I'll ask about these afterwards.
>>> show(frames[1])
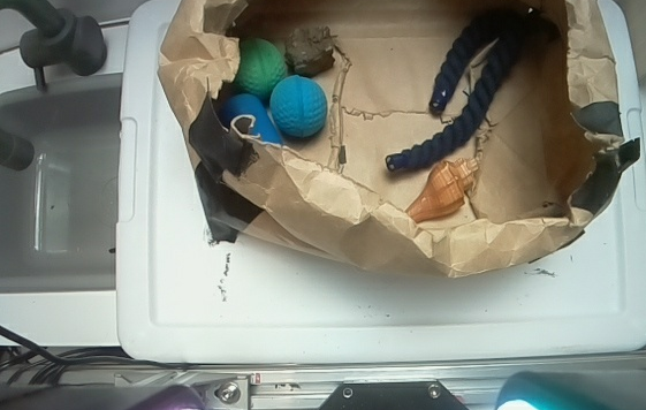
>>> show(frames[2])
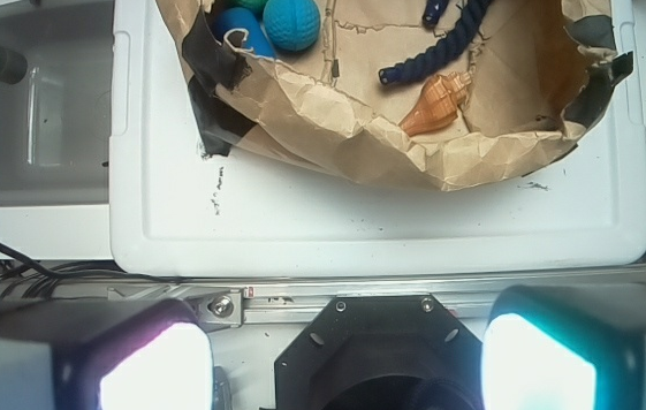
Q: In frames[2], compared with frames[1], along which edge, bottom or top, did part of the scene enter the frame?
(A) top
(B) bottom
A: (B)
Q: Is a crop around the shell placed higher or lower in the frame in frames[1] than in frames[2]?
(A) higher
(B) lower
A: (B)
